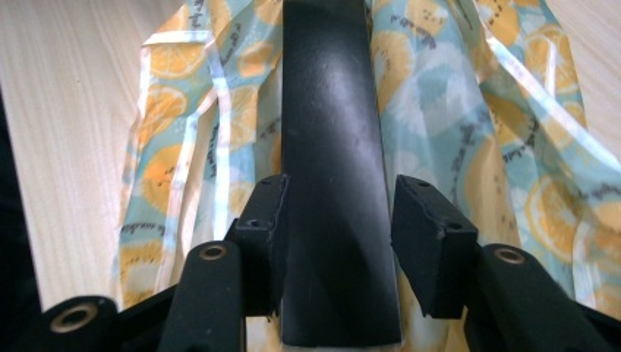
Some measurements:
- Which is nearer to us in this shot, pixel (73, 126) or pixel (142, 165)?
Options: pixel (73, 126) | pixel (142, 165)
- pixel (142, 165)
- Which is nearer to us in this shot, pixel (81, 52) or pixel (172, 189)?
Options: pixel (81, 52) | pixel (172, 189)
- pixel (172, 189)
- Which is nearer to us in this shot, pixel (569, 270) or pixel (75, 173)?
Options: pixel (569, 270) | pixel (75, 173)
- pixel (569, 270)
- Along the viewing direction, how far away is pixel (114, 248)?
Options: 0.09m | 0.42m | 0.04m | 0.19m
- 0.19m
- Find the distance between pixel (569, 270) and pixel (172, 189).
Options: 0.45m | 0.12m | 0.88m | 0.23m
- 0.23m
